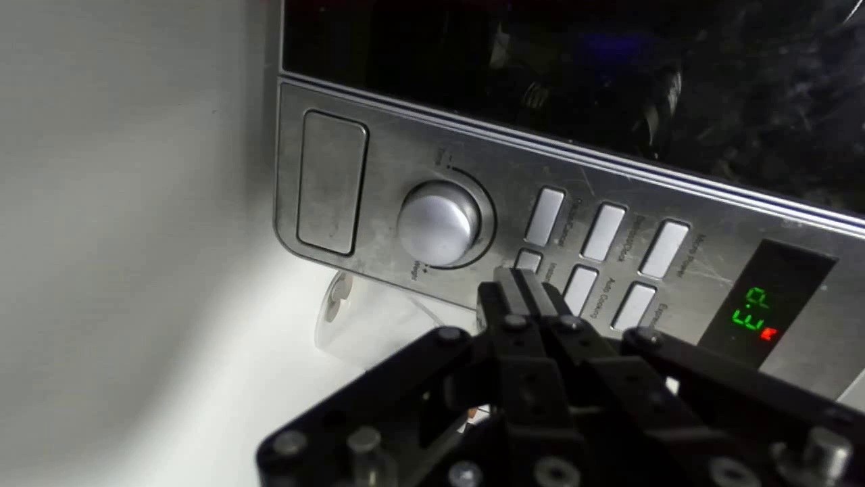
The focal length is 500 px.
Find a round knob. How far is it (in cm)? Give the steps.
Location: (437, 225)
Edges: (421, 261), (455, 184)
Size in pixels = √((455 − 421)² + (261 − 184)²) = 84 px
Real size ≈ 3.2 cm
Distance from the camera = focal length × real size / size in pixels = 500 × 3.2 / 84 = 19.0 cm
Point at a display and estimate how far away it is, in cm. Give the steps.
Location: (764, 308)
Edges: (735, 283), (793, 319)
Size in pixels = √((793 − 735)² + (319 − 283)²) = 68 px
Real size ≈ 2.4 cm
Distance from the camera = focal length × real size / size in pixels = 500 × 2.4 / 68 = 17.6 cm
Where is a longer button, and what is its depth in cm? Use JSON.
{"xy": [579, 290], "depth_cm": 18.5}
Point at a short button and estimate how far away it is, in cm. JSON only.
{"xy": [528, 260], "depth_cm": 18.5}
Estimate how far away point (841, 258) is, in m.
0.159
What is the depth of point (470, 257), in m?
0.192
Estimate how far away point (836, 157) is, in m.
0.148
